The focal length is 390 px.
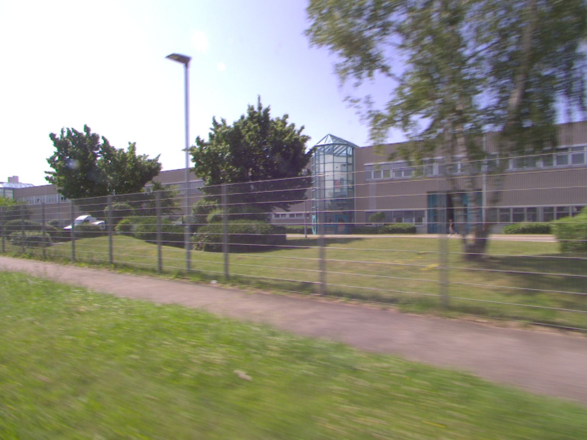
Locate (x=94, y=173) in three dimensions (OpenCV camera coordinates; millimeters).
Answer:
(-14210, -3159, 28480)

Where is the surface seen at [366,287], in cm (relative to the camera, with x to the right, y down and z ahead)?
(128, 115, 678)

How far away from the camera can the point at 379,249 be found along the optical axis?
17.4 metres

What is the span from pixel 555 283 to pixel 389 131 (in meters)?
4.57

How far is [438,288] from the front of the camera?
21.0 feet

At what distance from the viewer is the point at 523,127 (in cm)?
728

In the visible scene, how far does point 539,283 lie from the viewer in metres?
6.02

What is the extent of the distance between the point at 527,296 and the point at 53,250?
55.1 feet

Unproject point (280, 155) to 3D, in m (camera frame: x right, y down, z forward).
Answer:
(-0.84, -4.14, 26.03)

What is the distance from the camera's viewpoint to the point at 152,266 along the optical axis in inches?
423

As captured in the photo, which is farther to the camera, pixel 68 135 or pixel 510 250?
pixel 68 135

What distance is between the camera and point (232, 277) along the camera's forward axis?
8.35 meters

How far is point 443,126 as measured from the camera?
7635mm

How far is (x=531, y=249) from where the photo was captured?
51.1 ft

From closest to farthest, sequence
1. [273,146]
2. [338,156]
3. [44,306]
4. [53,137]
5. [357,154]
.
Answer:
[44,306] → [273,146] → [53,137] → [357,154] → [338,156]

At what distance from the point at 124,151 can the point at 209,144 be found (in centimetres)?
885

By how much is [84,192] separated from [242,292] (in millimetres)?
26767

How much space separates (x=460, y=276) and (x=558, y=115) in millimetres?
3158

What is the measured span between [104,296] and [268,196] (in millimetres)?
18083

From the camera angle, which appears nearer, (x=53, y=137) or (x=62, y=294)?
(x=62, y=294)

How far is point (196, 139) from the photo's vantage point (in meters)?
23.6

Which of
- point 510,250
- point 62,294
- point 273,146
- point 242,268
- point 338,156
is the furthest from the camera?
point 338,156

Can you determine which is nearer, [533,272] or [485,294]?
[485,294]
